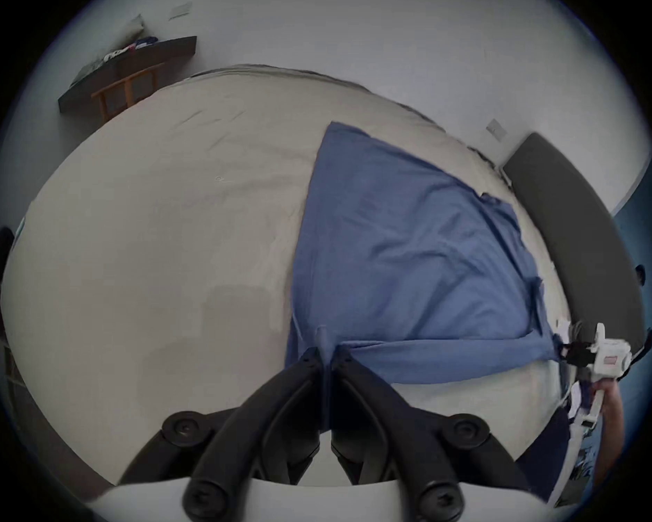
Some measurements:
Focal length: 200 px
In this photo, of the spot at pixel column 191, row 403 and the spot at pixel column 202, row 139, the one closer to the camera is the spot at pixel column 191, row 403.
Relative to the camera, the spot at pixel column 180, row 125 sits at a depth of 26.2 centimeters.
Of the spot at pixel column 258, row 152 and the spot at pixel column 199, row 185, the more distant from the viewpoint is the spot at pixel column 258, row 152.
The spot at pixel column 403, row 248 appears at a camera distance of 24.0 centimeters.
The camera sees the spot at pixel column 378, row 227 at a depth of 24.1 centimeters.
The spot at pixel column 199, row 185 and the spot at pixel column 202, row 139 sit about 12.9 centimeters from each other.
